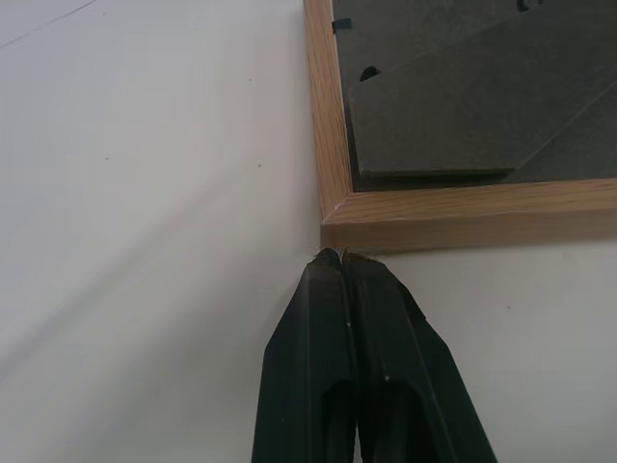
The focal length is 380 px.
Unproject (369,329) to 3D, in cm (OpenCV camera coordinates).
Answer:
(1.0, 1.6, 6.3)

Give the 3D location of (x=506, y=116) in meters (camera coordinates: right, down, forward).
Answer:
(0.051, -0.030, 0.096)

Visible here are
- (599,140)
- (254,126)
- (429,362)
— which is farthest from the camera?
(254,126)

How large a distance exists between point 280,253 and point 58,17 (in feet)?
0.61

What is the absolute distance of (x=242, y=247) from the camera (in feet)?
0.37

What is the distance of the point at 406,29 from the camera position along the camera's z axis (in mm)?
121

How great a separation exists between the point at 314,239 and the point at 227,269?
2.7cm

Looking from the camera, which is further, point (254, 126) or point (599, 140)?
point (254, 126)

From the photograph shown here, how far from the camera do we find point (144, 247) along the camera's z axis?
115 mm

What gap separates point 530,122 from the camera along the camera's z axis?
9.5cm

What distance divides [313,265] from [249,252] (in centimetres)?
3.7

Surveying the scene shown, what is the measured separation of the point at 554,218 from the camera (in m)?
0.09

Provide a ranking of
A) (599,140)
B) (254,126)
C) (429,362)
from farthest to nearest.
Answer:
(254,126)
(599,140)
(429,362)

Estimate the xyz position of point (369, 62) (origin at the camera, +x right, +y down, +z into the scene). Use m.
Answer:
(0.019, -0.052, 0.115)

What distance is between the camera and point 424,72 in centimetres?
10.3

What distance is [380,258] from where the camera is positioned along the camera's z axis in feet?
0.35

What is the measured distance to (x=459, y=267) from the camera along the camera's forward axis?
0.349 ft

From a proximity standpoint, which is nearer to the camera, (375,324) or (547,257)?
(375,324)

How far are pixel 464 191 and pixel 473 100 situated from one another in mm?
27

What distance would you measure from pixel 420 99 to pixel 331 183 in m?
0.03

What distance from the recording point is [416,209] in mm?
90

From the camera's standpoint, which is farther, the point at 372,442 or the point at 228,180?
the point at 228,180

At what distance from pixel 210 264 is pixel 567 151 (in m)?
0.10
